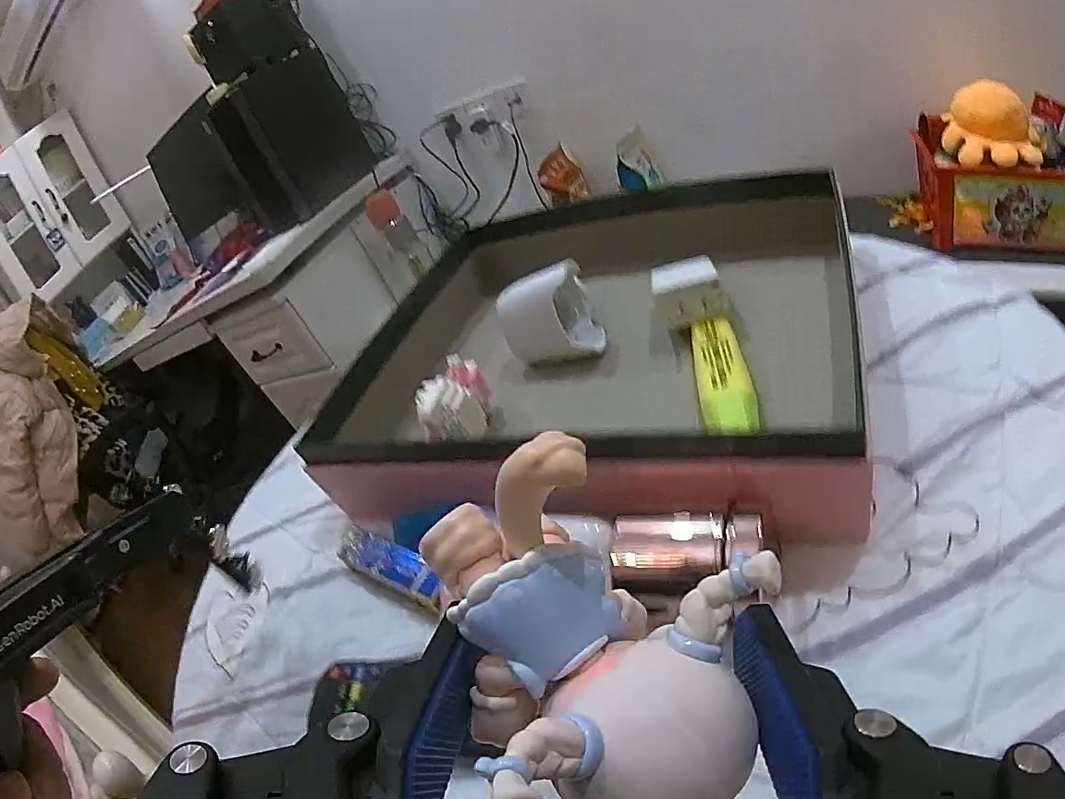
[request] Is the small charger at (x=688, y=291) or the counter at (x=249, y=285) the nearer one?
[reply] I'd say the small charger.
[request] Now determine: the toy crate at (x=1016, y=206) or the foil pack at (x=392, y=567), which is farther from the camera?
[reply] The toy crate is the more distant one.
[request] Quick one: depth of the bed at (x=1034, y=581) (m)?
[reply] Depth: 0.164 m.
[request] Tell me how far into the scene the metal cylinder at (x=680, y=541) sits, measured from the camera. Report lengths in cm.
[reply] It's about 18.7 cm away.
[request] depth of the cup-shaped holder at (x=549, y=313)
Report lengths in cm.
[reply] 31.0 cm from the camera.
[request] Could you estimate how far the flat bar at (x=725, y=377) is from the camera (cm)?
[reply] Depth: 26.3 cm.
